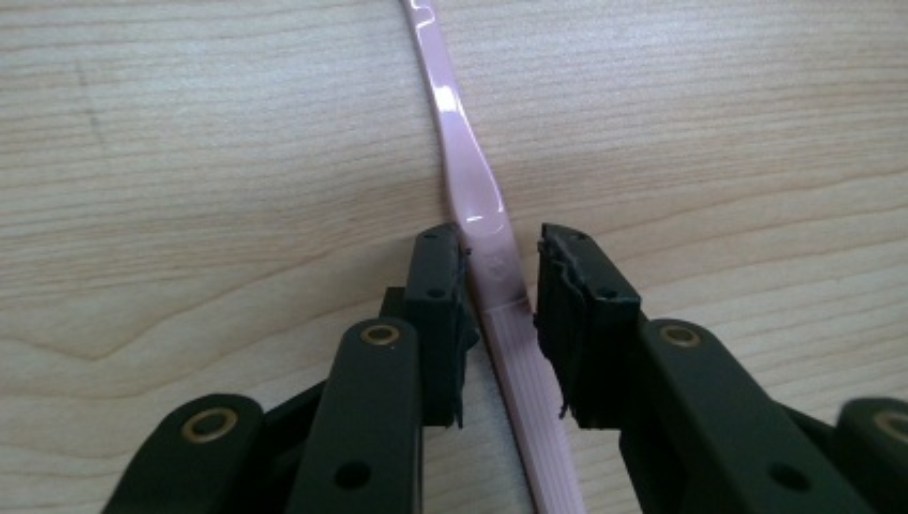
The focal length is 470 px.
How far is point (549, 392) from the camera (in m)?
0.100
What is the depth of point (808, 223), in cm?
12.4
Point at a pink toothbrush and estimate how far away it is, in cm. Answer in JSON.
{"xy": [474, 195], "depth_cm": 10.9}
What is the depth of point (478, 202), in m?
0.109
